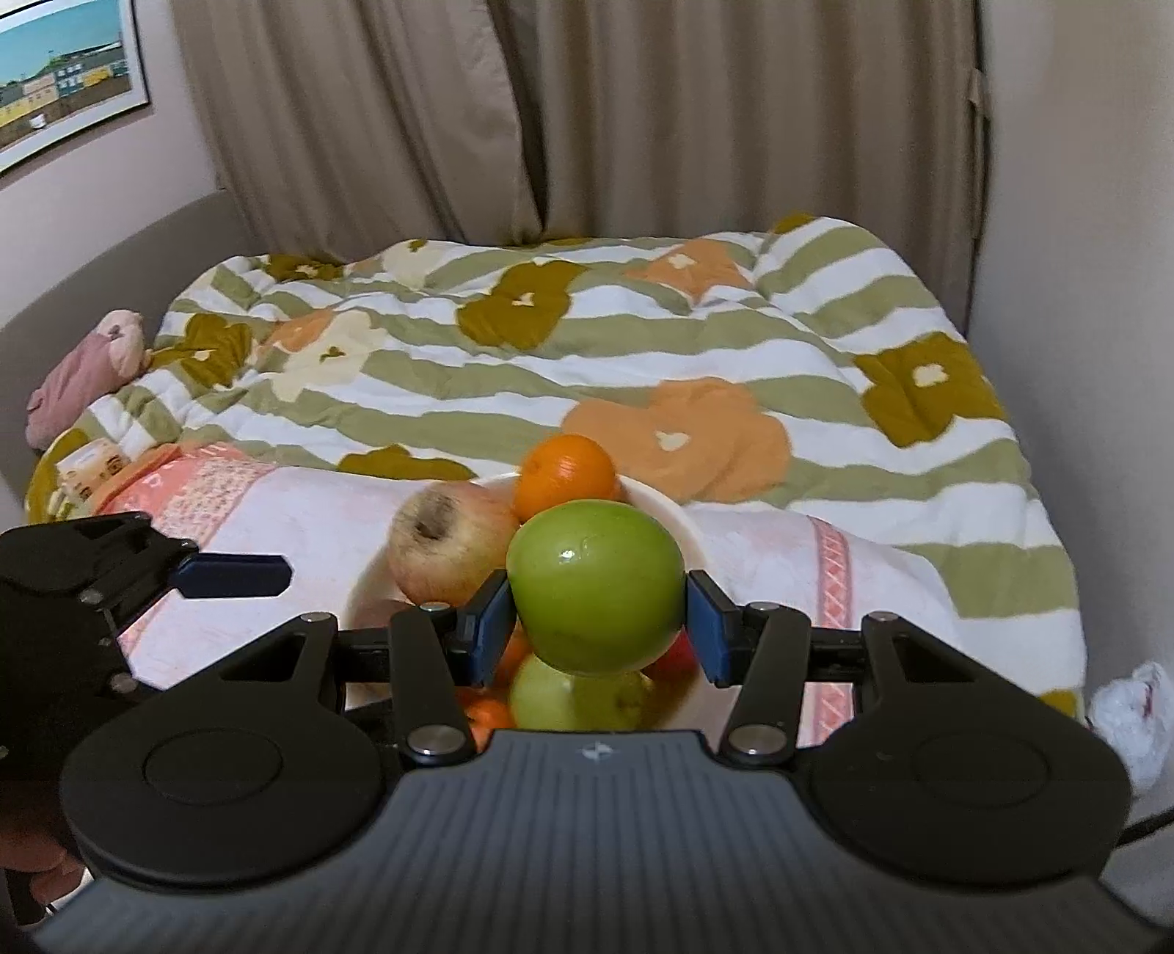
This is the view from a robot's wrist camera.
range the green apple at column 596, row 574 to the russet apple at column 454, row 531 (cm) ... 14.7
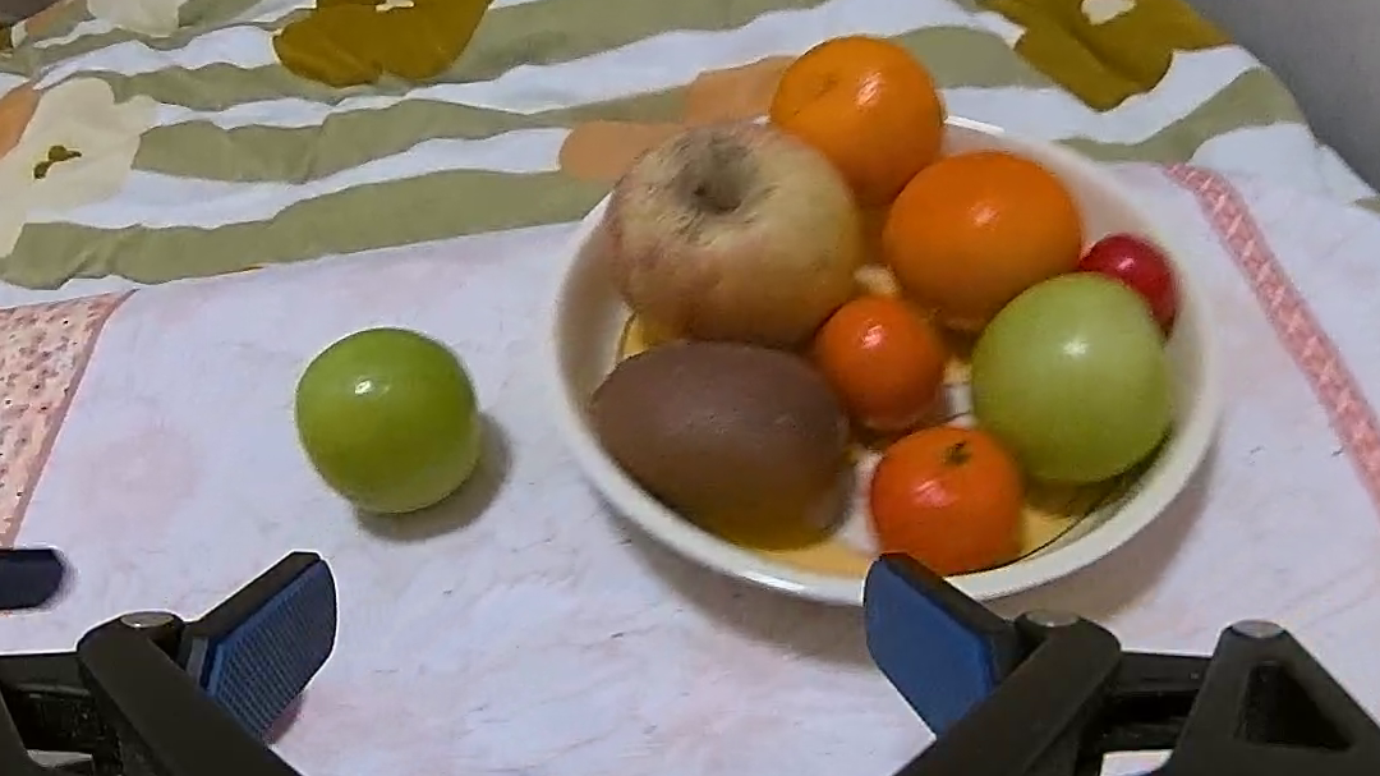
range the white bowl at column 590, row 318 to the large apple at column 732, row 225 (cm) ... 6.1
